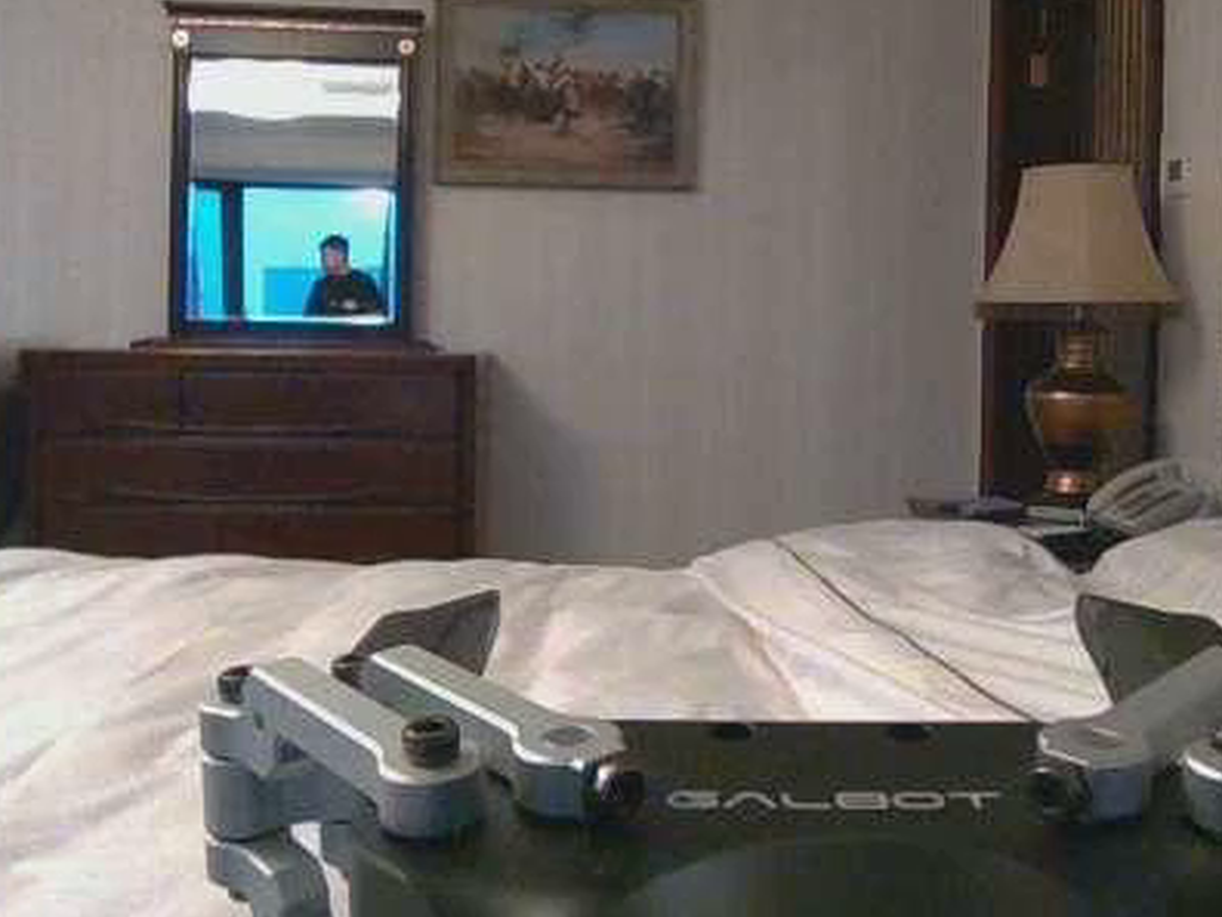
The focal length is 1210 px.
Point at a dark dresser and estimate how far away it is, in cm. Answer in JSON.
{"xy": [303, 452], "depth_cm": 315.5}
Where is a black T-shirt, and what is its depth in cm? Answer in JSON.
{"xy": [337, 291], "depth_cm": 363.0}
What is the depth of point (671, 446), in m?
3.78
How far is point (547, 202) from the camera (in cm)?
373.0
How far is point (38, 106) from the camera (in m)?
3.53
